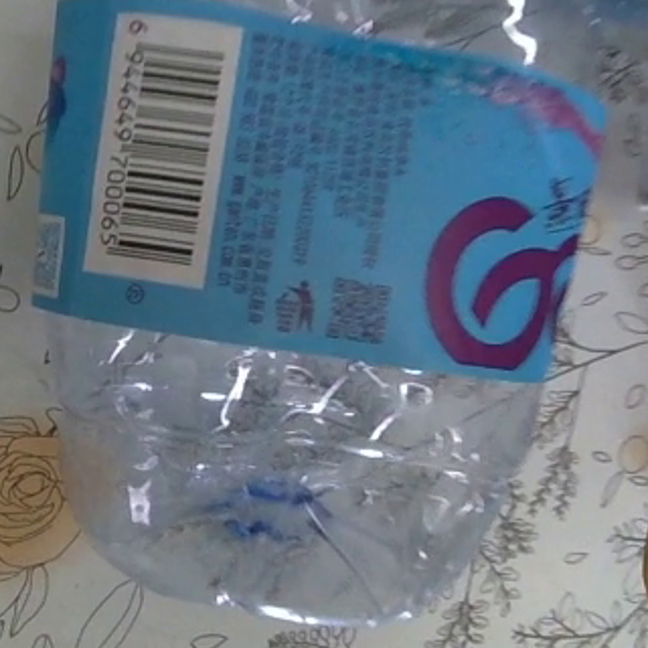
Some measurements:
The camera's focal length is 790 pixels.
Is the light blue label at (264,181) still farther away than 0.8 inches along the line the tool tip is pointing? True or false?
True.
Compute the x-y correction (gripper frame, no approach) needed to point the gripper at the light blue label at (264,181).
0.0 inches to the left / 1.3 inches up.
